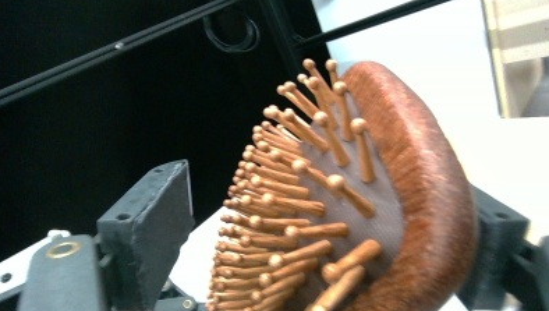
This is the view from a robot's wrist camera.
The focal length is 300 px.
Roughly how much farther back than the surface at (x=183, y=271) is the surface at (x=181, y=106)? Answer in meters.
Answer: 0.91 m
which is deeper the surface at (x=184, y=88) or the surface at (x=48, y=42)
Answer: the surface at (x=184, y=88)
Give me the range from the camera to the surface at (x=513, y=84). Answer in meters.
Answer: 1.30 m
